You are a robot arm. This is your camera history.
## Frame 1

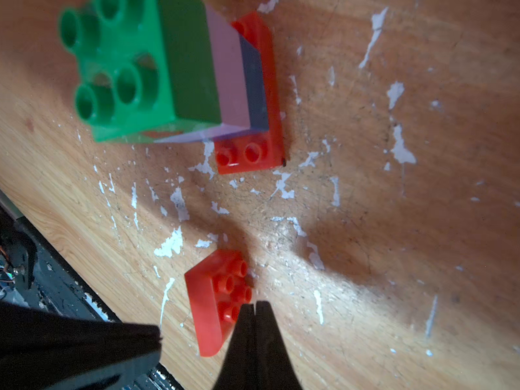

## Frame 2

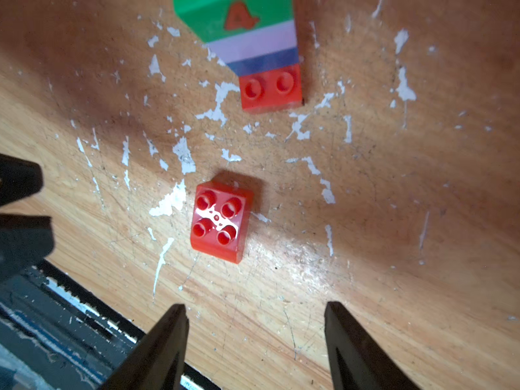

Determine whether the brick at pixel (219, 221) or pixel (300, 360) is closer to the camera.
The brick at pixel (219, 221).
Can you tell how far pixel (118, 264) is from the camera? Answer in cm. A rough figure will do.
18 cm.
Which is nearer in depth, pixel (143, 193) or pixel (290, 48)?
Pixel (290, 48).
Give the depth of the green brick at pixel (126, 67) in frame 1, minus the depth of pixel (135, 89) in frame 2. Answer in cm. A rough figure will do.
-10 cm.
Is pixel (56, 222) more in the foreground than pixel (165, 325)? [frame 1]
No.
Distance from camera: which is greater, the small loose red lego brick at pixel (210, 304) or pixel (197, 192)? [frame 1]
Pixel (197, 192).
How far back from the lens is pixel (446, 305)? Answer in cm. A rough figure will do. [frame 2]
13 cm.
